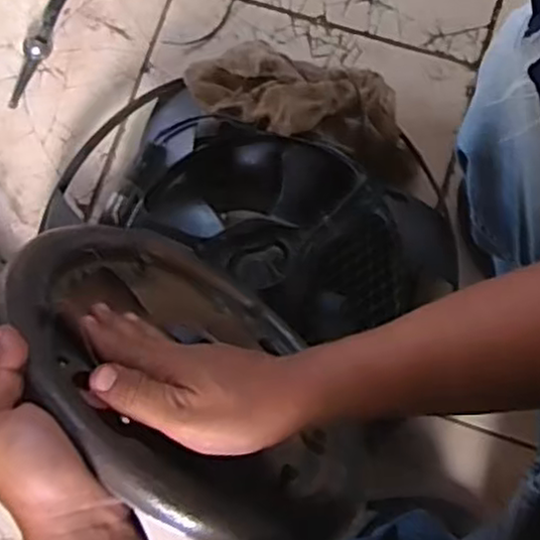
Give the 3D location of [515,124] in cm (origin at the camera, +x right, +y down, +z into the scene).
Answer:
(15.7, -9.3, 41.4)

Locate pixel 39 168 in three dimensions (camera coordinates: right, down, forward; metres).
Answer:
(-0.276, -0.128, 0.862)

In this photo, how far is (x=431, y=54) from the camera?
0.79 m

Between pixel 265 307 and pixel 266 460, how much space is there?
199mm

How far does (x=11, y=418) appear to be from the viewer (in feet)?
1.25

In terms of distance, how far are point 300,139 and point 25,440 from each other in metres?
0.43

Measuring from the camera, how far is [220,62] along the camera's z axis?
0.77m

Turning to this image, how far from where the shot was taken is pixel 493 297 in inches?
13.94

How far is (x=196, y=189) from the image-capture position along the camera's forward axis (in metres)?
0.77

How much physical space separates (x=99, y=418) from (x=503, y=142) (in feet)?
0.96

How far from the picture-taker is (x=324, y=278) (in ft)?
2.28

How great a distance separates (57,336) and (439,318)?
0.23m

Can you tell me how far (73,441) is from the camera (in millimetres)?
386

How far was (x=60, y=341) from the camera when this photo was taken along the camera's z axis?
451mm

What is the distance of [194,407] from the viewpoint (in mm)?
401

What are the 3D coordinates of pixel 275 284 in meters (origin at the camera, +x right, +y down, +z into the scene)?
(0.008, 0.011, 0.679)
